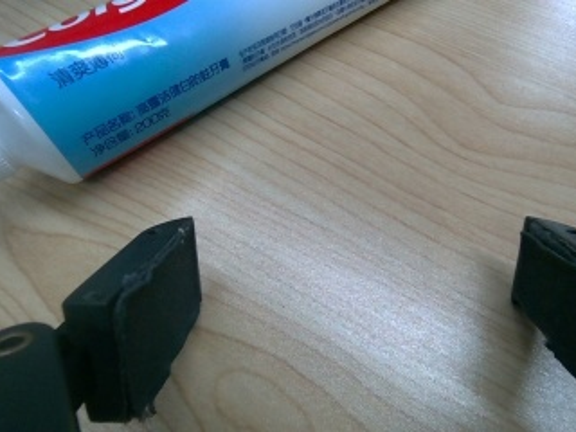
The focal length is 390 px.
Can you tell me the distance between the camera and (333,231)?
11.2 cm

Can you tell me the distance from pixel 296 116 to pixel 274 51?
0.071 feet

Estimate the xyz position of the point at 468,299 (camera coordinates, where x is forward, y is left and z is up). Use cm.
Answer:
(10.0, -4.8, -2.2)

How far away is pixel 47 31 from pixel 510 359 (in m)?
0.143

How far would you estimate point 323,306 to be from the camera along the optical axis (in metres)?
0.103

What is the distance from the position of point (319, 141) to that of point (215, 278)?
0.055 m

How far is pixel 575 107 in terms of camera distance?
126 mm

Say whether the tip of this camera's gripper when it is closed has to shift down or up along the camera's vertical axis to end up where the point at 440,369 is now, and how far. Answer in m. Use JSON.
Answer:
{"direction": "down", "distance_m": 0.031}

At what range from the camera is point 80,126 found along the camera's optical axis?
10.4 centimetres

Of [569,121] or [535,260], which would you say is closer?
[535,260]

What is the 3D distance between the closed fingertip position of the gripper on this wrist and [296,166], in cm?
3.0

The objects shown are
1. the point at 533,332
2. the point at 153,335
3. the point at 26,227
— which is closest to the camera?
the point at 153,335

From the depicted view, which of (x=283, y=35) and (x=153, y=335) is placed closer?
(x=153, y=335)

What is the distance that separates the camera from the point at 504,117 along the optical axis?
12.6 centimetres

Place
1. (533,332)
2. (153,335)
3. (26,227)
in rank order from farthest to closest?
(26,227), (533,332), (153,335)

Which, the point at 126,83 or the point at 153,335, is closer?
the point at 153,335

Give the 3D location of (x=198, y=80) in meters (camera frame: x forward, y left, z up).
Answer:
(0.118, 0.026, 0.040)

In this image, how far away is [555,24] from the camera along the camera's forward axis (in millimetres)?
145

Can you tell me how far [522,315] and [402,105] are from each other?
0.251 feet

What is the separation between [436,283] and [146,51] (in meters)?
0.100

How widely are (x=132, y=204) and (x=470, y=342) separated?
0.103 meters

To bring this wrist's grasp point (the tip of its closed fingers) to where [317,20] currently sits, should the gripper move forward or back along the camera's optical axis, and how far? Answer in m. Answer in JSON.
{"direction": "forward", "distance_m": 0.022}

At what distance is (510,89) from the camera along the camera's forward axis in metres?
0.132

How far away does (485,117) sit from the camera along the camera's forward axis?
12.7 cm

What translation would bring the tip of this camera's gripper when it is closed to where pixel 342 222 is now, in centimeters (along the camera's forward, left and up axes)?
(0.2, 0.2, 0.5)

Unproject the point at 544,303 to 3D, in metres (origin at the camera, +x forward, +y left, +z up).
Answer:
(0.075, -0.052, -0.018)

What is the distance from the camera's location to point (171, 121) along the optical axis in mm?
122
